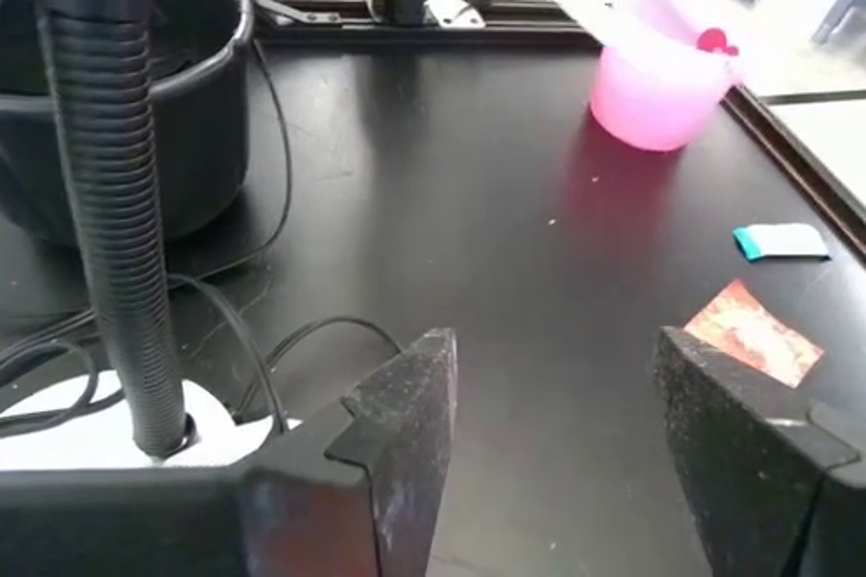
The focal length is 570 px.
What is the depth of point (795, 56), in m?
2.85
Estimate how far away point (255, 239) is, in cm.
39.2
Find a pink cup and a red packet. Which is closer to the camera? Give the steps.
Pink cup: at (659, 88), depth ≈ 50.2 cm
Red packet: at (734, 325), depth ≈ 43.4 cm
Depths: 43.4 < 50.2
Closer to the camera: red packet
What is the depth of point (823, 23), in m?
3.00
